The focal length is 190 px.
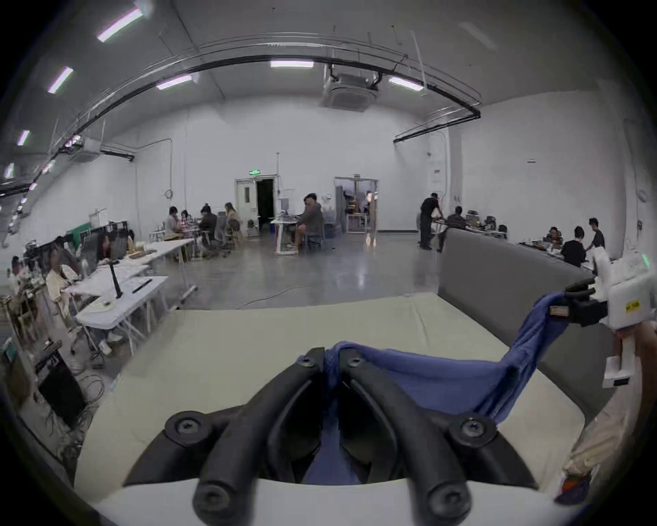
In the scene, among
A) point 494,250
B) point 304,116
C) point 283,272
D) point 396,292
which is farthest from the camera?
point 304,116

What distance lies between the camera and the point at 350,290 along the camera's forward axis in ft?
8.72

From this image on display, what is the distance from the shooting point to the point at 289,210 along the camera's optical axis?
6.53 meters

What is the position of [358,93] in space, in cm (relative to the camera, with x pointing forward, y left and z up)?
(267.5, -55.4, 314.5)

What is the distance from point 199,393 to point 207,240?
4.07 m

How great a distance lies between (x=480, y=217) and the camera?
562.5 centimetres

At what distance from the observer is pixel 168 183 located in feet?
16.85

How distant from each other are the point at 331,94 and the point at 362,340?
400.1 cm

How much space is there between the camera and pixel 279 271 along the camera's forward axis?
3.29 m

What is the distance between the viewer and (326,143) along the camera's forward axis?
6066 mm

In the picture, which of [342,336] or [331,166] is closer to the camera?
[342,336]

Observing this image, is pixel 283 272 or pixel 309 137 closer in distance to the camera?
pixel 283 272

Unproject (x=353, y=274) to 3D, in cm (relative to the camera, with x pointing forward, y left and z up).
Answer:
(327.6, -41.5, -18.0)

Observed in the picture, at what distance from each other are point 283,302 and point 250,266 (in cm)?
165.3

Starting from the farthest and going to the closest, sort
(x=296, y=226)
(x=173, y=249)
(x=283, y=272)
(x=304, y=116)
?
(x=304, y=116)
(x=296, y=226)
(x=283, y=272)
(x=173, y=249)

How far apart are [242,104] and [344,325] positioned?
7.78 metres

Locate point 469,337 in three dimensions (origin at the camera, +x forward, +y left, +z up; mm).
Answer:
(836, -770, -403)

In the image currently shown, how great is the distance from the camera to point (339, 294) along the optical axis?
253.3cm

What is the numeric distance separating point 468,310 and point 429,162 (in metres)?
8.20

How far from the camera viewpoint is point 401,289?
2657mm

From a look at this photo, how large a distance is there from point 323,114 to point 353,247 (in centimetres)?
502.9

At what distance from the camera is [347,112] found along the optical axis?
5.79m

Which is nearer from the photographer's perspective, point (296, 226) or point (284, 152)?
point (296, 226)
